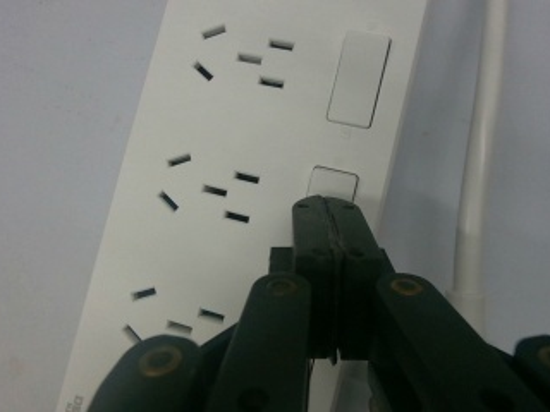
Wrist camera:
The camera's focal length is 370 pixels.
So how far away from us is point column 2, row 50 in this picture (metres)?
0.167 metres
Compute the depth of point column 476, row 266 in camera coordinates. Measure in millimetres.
104 millimetres
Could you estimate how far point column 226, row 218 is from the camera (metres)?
0.118 metres
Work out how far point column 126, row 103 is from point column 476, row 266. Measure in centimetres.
14.1 centimetres
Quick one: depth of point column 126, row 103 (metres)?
0.154 metres
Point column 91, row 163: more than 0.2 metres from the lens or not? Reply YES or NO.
NO
